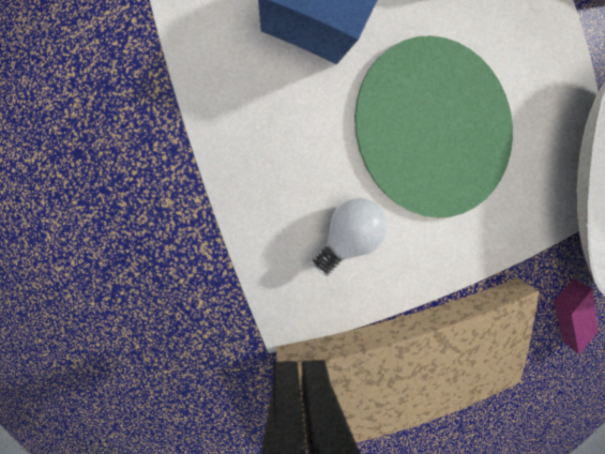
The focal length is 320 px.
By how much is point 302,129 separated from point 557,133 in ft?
0.573

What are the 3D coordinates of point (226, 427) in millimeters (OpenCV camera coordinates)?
(-53, 145, 196)

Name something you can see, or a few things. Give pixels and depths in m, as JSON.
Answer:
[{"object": "bulb", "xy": [352, 233], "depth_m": 0.139}, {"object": "box", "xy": [425, 359], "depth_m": 0.165}, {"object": "coaster", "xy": [434, 126], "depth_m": 0.152}, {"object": "cube", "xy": [320, 8], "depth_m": 0.100}, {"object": "block", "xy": [576, 315], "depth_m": 0.178}]

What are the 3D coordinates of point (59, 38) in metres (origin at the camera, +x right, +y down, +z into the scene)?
(-0.136, -0.108, 0.122)

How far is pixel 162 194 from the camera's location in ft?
0.499

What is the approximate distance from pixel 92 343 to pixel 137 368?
35 millimetres

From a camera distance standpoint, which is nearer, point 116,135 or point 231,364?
point 116,135

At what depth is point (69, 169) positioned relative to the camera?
0.143 meters

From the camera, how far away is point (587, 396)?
25.6 cm

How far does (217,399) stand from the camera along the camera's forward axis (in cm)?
18.8

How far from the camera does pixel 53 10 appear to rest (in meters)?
0.116

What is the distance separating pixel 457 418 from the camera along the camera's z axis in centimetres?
21.9

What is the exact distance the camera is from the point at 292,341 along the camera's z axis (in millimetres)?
180

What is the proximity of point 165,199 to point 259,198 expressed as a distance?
4.9 cm

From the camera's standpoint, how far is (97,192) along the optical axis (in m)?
0.148

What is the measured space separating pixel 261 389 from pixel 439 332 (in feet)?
0.378

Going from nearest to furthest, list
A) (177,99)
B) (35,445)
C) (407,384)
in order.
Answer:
1. (177,99)
2. (407,384)
3. (35,445)

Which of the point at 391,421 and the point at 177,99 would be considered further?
the point at 391,421
